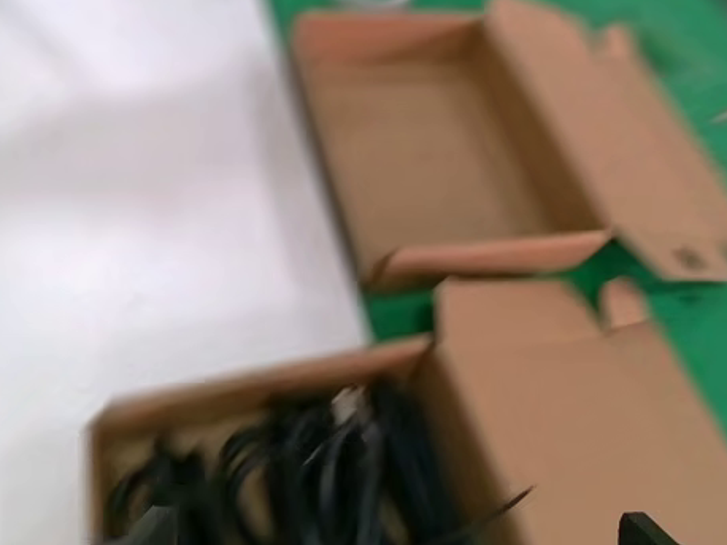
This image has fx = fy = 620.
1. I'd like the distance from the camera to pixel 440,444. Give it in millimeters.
Roughly 362 mm.
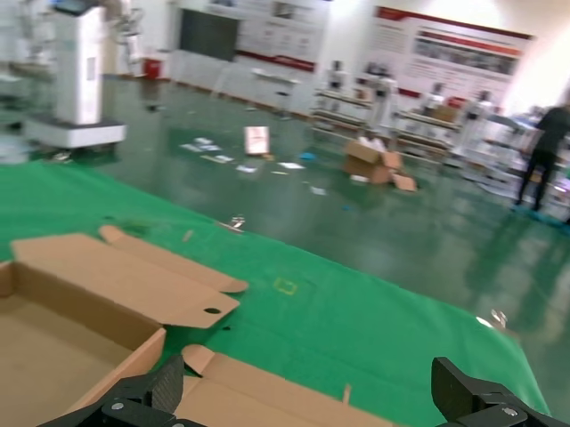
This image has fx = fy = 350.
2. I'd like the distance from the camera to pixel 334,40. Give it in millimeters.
Roughly 5803 mm.
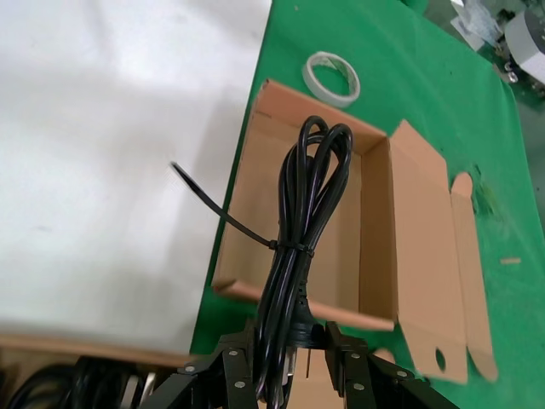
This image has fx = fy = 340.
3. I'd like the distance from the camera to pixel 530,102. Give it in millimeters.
Roughly 2661 mm.
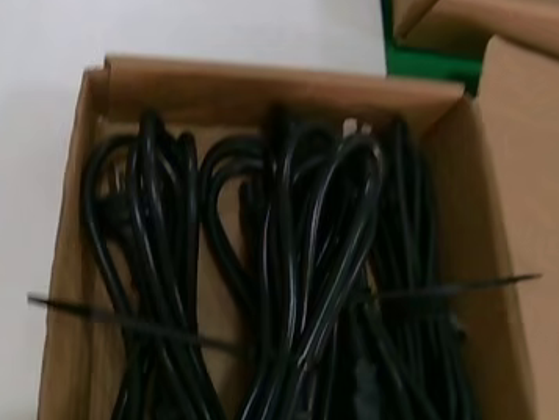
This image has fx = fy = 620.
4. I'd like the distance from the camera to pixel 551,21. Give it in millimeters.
Roughly 353 mm.
